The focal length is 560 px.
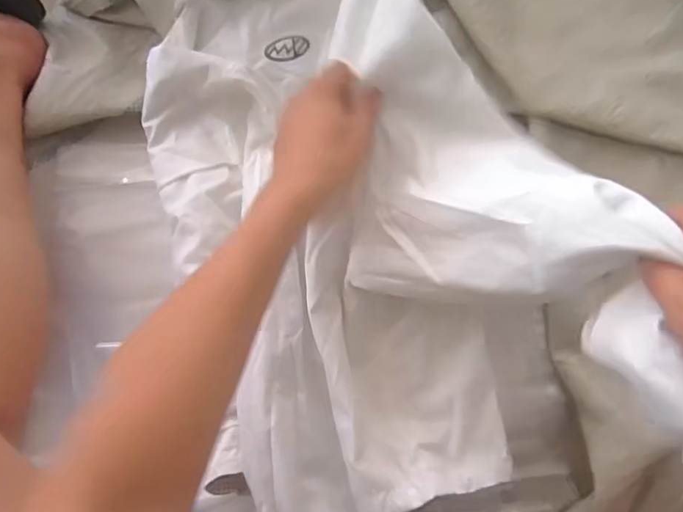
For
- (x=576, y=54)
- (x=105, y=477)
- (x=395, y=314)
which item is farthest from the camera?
(x=576, y=54)

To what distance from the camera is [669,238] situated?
0.374 meters

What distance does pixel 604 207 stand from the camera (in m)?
0.397

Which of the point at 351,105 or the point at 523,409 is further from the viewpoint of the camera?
the point at 523,409

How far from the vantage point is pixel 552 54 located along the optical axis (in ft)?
2.084

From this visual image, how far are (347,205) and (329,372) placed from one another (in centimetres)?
15.3

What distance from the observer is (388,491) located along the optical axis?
0.453m

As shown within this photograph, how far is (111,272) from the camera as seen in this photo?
0.597 m

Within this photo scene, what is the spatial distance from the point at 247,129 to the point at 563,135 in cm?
33.2

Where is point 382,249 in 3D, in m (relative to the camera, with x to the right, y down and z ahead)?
(0.033, -0.004, 0.483)

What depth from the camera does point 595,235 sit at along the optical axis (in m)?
0.393

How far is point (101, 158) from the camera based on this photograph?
24.69 inches

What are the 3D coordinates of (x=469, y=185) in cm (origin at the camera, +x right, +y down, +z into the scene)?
(10.1, -5.5, 46.8)

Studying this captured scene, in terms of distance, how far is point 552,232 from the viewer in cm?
40.1

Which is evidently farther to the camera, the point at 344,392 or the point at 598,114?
the point at 598,114

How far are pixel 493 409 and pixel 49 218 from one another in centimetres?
51.7

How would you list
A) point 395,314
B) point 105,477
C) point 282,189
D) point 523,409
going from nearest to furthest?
point 105,477 < point 282,189 < point 395,314 < point 523,409

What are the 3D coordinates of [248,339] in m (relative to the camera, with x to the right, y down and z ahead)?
(-0.067, 0.060, 0.386)

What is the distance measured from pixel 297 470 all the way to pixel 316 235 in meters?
0.210

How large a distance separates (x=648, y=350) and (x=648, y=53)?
1.324 feet

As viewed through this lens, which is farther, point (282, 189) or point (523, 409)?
point (523, 409)

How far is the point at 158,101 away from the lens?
0.579m

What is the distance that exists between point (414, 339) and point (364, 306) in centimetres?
5.6
